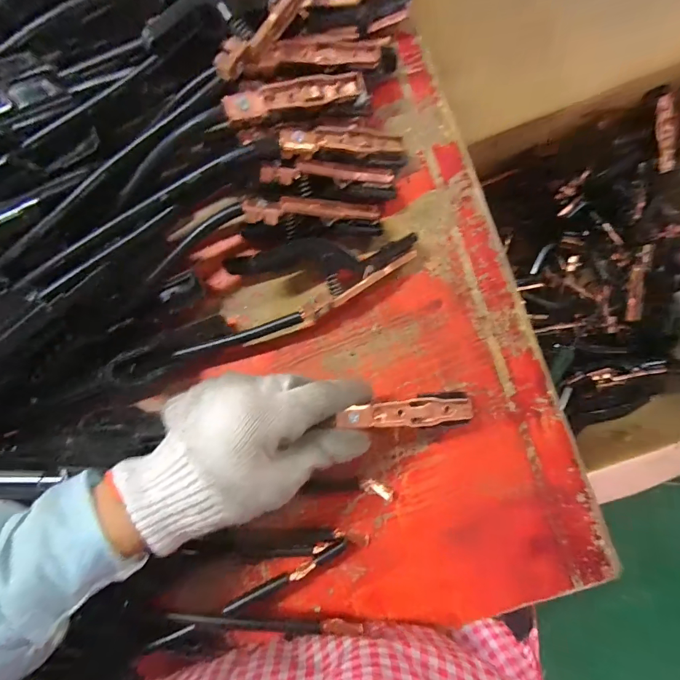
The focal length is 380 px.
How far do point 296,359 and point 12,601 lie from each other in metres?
0.196

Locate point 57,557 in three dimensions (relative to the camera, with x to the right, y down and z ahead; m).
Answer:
(-0.137, 0.105, 0.186)

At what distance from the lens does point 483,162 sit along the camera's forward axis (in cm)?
51.1

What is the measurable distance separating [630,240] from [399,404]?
480 millimetres

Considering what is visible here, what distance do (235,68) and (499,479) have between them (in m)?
0.333

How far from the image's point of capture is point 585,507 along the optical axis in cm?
27.4

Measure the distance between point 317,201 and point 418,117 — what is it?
0.113 metres

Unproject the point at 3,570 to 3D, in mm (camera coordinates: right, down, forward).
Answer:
(-156, 107, 179)

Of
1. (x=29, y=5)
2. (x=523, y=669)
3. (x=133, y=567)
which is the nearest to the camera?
(x=133, y=567)

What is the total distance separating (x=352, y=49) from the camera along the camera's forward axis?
0.894 ft

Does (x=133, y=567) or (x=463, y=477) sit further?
(x=463, y=477)

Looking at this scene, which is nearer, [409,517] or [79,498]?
[79,498]

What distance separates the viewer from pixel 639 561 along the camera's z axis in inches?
30.83

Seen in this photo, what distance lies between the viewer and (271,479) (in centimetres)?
21.0

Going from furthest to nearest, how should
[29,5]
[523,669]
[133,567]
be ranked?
[29,5] > [523,669] > [133,567]

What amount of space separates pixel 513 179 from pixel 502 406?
0.373 m

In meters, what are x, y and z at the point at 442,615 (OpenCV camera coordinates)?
(0.074, 0.199, 0.277)

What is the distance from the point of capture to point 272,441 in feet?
0.672

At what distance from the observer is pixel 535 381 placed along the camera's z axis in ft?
0.934

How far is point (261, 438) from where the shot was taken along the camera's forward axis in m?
0.200

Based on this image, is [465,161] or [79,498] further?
[465,161]

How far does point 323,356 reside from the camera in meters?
0.296

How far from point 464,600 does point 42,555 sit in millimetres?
263
